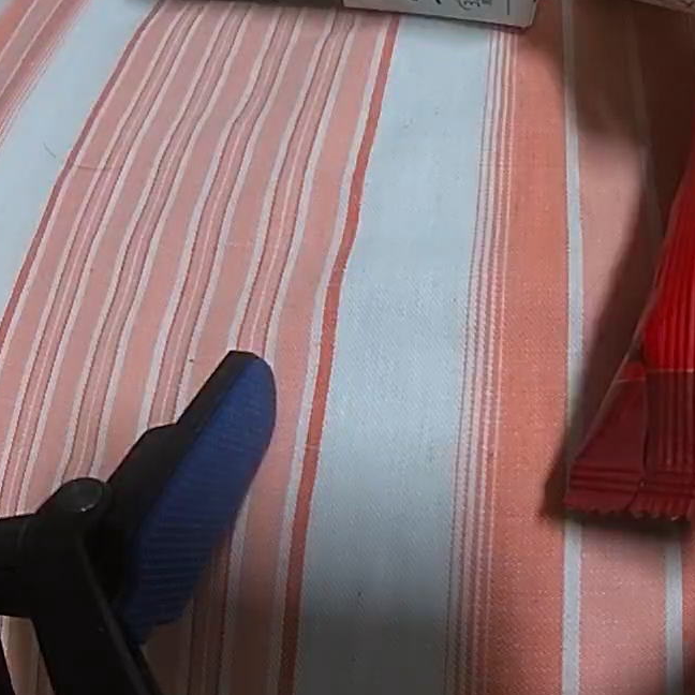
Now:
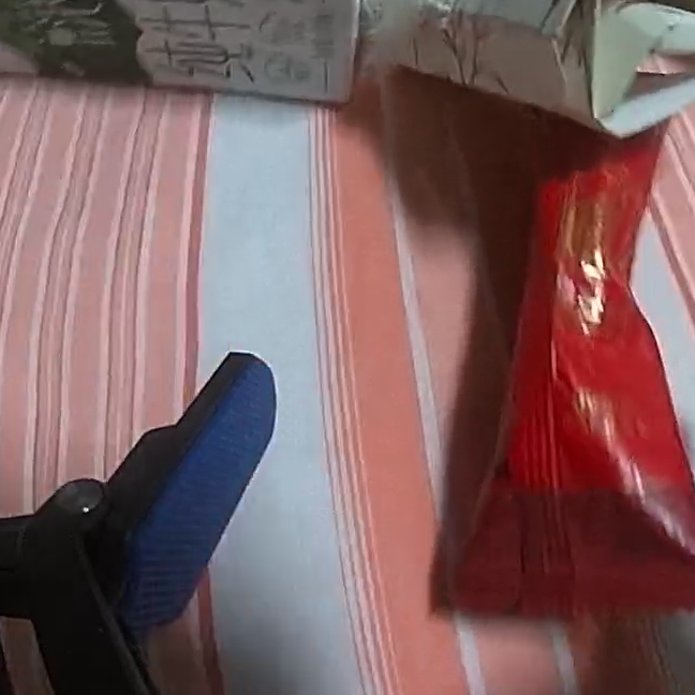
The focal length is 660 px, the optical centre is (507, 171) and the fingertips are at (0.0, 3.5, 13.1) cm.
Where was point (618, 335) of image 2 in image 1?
out of view
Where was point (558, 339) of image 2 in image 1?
out of view
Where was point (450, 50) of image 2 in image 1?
out of view
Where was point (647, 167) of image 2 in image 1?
out of view
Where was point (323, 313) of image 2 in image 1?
[484, 209]
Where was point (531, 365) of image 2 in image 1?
[680, 246]
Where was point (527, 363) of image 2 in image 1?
[675, 244]
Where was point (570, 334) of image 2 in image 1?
out of view
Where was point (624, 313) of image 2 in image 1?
out of view
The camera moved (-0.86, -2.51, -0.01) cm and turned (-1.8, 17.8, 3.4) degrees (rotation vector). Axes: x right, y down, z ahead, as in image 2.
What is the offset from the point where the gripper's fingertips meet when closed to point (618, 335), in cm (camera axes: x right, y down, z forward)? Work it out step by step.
In image 1: out of view, so can't triangulate
Depth by eye ≈ 11.5 cm
Right of the camera = (x − centre x) × depth / focal length = (618 − 507) × 11.5 / 660 = 1.9 cm
Down from the camera = (y − centre y) × depth / focal length = (335 − 171) × 11.5 / 660 = 2.9 cm
Offset = (right, down, depth) − fingertips = (1.9, 2.9, 11.5) − (0.0, 3.5, 13.1) = (1.9, -0.6, -1.6) cm
If I closed now, would that point be between the fingertips? maybe
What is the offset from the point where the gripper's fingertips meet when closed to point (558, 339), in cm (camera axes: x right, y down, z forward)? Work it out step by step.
In image 1: out of view, so can't triangulate
Depth by eye ≈ 11.2 cm
Right of the camera = (x − centre x) × depth / focal length = (558 − 507) × 11.2 / 660 = 0.9 cm
Down from the camera = (y − centre y) × depth / focal length = (339 − 171) × 11.2 / 660 = 2.9 cm
Offset = (right, down, depth) − fingertips = (0.9, 2.9, 11.2) − (0.0, 3.5, 13.1) = (0.9, -0.6, -1.9) cm
If I closed now, would that point be between the fingertips? maybe
